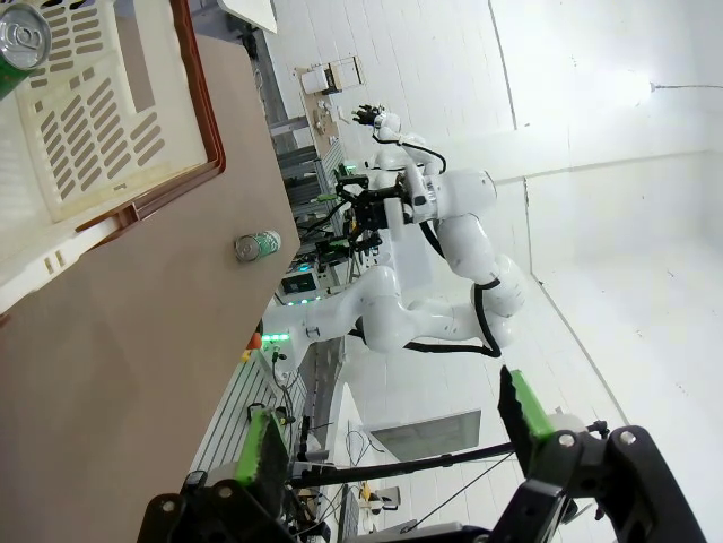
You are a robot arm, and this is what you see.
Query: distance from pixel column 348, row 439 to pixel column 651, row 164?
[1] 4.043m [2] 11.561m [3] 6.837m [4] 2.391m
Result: 1
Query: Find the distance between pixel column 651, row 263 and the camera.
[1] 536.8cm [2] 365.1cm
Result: 2
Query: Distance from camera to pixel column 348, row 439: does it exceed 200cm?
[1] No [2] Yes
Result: 1
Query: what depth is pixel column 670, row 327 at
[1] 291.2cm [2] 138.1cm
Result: 1
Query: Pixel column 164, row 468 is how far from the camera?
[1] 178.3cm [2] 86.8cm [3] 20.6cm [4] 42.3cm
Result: 4
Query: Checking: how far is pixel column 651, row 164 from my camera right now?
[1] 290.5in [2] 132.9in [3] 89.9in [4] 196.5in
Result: 2
